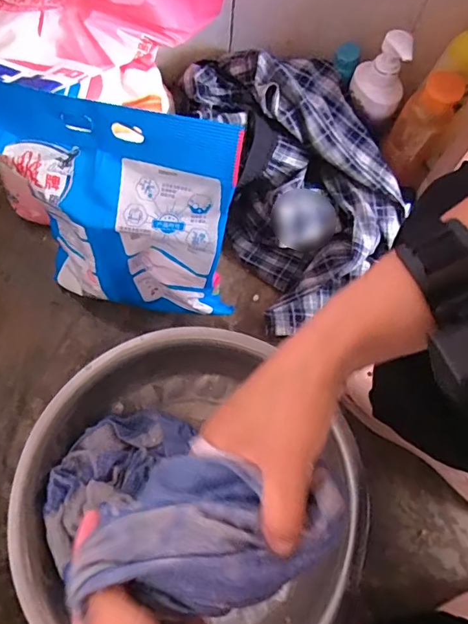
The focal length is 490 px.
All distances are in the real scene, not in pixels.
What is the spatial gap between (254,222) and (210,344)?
0.720 ft

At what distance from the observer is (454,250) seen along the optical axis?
9.93 inches

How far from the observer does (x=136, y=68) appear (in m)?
0.610

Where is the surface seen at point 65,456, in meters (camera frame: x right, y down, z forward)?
(-0.190, 0.162, 0.554)

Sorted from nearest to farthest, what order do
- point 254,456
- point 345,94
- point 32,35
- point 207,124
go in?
point 254,456 → point 207,124 → point 32,35 → point 345,94

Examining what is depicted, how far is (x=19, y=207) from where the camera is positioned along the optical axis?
669mm

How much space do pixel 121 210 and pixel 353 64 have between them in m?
0.386

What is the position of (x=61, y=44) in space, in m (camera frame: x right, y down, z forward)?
(-0.210, -0.324, 0.575)

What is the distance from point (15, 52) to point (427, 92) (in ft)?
1.657

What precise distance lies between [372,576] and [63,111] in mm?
612

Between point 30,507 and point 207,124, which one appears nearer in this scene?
point 207,124

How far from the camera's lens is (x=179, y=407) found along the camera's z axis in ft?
2.091

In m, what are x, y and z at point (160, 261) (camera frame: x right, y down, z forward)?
(-0.085, -0.059, 0.563)

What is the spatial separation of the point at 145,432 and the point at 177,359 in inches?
4.19

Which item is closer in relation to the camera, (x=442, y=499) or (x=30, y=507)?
(x=30, y=507)

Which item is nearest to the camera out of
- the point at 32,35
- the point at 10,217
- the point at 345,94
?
the point at 32,35

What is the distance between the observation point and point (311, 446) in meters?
0.255

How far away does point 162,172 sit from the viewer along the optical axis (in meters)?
0.479

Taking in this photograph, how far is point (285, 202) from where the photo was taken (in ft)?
1.990

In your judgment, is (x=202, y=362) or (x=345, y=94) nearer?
(x=202, y=362)

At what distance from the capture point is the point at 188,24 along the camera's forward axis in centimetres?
59.2

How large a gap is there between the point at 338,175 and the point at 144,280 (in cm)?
31.2

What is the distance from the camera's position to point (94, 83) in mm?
590
